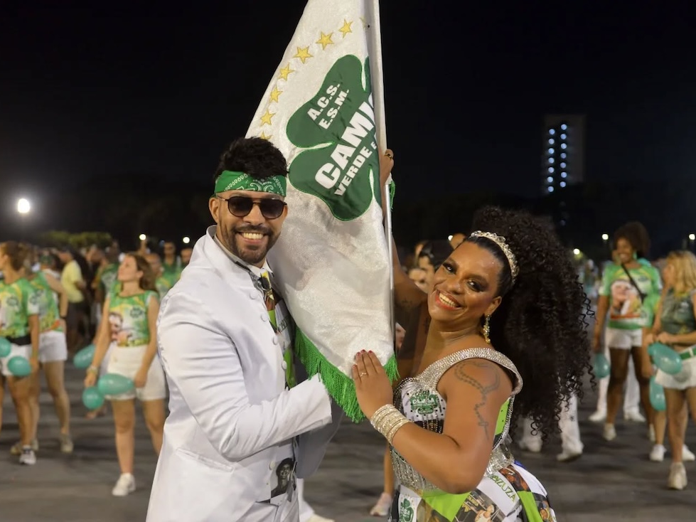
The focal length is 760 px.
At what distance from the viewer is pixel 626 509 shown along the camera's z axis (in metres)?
6.13

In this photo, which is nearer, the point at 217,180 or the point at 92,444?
the point at 217,180

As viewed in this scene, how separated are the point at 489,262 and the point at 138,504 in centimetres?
461

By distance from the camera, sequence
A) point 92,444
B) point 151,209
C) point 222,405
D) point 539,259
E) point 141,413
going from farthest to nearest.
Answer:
point 151,209
point 141,413
point 92,444
point 539,259
point 222,405

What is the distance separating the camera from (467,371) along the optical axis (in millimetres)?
2381

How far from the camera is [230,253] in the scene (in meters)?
2.44

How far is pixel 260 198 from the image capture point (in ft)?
7.86

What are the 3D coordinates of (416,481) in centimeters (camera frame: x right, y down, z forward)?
(23, 72, 248)

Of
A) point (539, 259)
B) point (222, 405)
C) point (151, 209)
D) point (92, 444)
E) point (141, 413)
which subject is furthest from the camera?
point (151, 209)

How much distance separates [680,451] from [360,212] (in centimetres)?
530

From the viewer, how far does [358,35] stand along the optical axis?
2635 millimetres

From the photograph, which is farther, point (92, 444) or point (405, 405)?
point (92, 444)

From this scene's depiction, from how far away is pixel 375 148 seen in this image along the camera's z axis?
2650 mm

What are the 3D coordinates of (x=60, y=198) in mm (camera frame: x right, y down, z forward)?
(-20509, -4431, 54041)

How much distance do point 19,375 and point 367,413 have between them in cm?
578

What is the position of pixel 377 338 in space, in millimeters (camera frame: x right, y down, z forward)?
(97, 252, 2455)

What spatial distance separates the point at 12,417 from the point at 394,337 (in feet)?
26.8

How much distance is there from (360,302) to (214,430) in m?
0.64

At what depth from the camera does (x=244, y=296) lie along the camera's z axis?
2.37 metres

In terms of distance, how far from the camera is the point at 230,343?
2.27 metres

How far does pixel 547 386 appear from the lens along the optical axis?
2.65 metres

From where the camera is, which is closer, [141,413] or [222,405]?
[222,405]

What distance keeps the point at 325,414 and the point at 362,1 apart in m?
1.42
